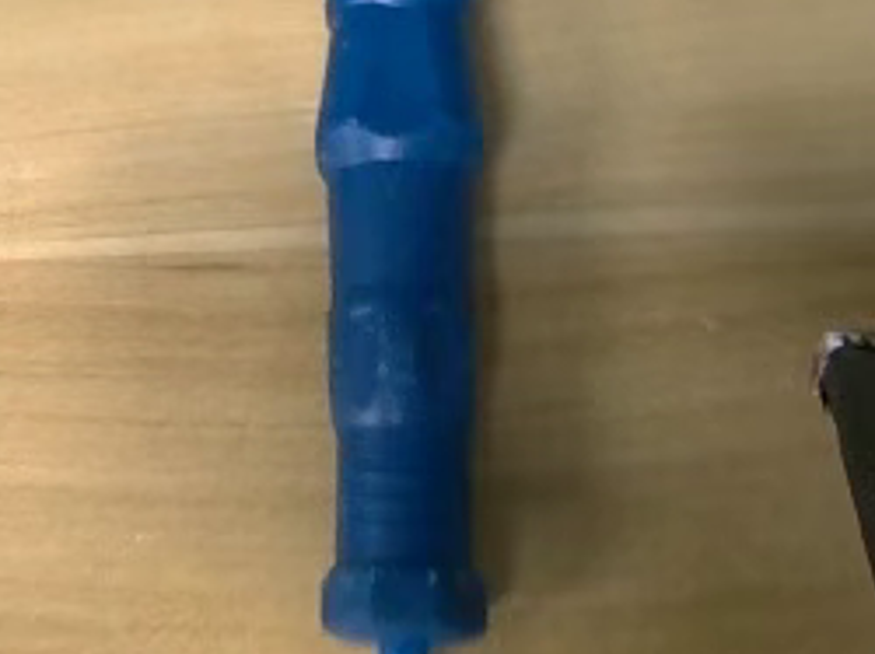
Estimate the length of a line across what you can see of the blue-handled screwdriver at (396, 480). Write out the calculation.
Physical size ≈ 1.5 cm
Endpoints: (336, 481), (466, 480)
Size in pixels = sqrt((466 - 336)^2 + (481 - 480)^2) = 130 px
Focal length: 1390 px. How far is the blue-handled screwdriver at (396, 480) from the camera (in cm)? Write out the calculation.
Depth = focal length * physical size / size in pixels = 1390 * 1.5 / 130 = 16.0 cm
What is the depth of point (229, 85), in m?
0.19
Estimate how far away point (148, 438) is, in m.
0.17
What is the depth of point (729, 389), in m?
0.17
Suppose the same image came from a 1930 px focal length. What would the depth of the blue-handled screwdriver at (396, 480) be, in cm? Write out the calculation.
Depth = focal length * physical size / size in pixels = 1930 * 1.5 / 130 = 22.3 cm
